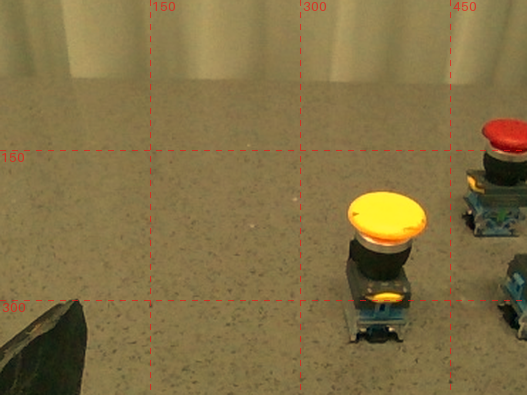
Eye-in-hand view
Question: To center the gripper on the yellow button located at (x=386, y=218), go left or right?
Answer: Right

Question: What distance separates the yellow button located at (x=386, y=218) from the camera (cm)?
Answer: 27.9 cm

